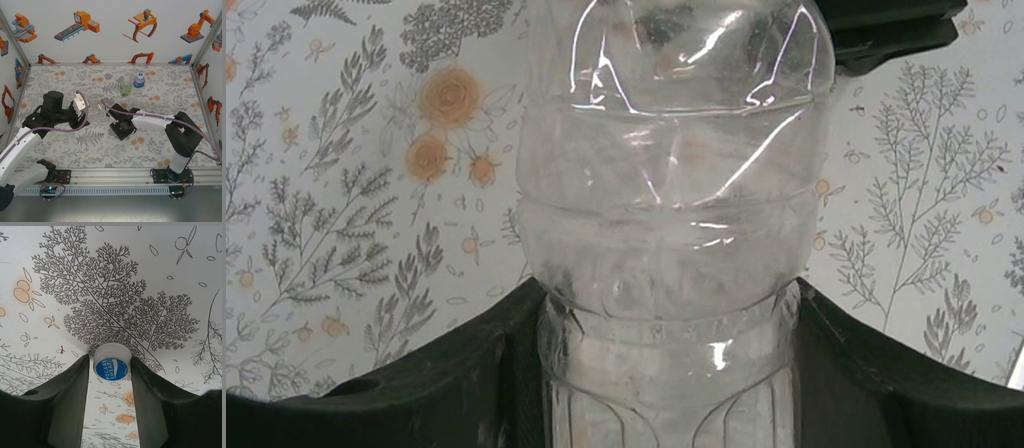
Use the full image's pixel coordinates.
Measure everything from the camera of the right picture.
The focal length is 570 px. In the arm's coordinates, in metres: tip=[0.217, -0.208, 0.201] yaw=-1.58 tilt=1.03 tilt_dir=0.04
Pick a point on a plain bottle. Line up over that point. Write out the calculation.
Plain bottle: pixel (673, 225)
Spot straight below the gripper: (672, 281)
Offset right in the picture ≈ 0.005 m
Offset up in the picture ≈ 0.008 m
Picture right, in the arm's axes = (cos(yaw), sin(yaw)) = (cos(-1.58), sin(-1.58)) = (-0.009, -1.000)
Picture up, in the arm's axes = (-sin(yaw), cos(yaw)) = (1.000, -0.009)
Move = offset right × picture right + offset up × picture up = 0.005 × (-0.009, -1.000) + 0.008 × (1.000, -0.009) = (0.008, -0.005) m
Goal = tip + move = (0.217, -0.208) + (0.008, -0.005) = (0.225, -0.213) m
Distance to move = √(0.008² + (-0.005)²) = 0.009 m
Lined up before moving (within 0.02 m)? 0.009 < 0.02, so yes
